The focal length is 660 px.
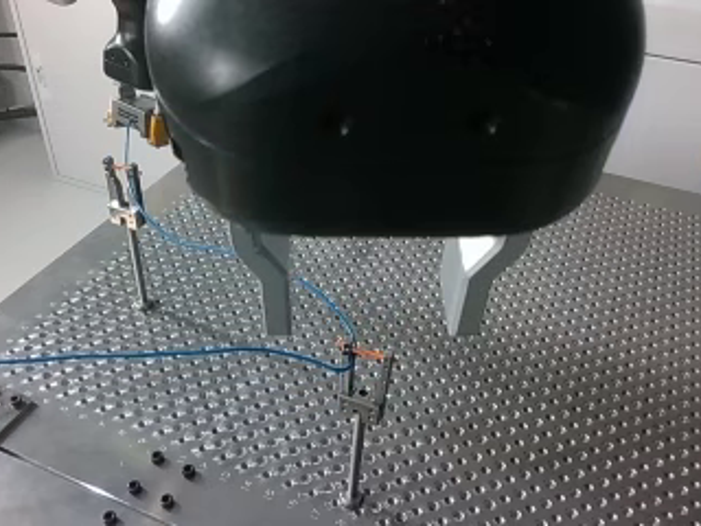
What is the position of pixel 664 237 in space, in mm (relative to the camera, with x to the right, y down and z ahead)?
(389, -31, 851)

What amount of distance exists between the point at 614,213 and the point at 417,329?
0.369m

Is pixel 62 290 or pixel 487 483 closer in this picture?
pixel 487 483

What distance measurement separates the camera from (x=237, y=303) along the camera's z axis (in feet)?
2.293

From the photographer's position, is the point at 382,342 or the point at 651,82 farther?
the point at 651,82

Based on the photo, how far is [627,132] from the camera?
1.380 m

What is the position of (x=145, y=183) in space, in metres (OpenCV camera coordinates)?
(-0.633, -0.247, 2.040)

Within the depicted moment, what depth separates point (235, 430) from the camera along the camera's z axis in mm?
567

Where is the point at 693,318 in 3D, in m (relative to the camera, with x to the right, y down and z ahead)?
(0.364, 0.060, 0.730)

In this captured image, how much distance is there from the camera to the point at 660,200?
923mm

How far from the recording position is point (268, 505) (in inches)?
20.17

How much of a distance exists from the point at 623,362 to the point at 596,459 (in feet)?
0.436

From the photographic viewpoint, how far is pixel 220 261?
755mm

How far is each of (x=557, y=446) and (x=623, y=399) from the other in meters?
0.095

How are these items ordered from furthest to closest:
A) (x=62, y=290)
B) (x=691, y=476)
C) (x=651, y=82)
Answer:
(x=651, y=82)
(x=62, y=290)
(x=691, y=476)

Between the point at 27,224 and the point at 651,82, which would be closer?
the point at 651,82

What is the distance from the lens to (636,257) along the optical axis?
0.813 meters

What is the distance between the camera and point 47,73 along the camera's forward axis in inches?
75.62

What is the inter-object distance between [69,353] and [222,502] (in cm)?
22.6

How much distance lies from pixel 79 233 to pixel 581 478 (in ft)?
5.739

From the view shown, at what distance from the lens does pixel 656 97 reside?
4.356ft

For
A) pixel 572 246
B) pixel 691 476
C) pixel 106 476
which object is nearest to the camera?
pixel 106 476

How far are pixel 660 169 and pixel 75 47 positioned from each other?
150.9 cm
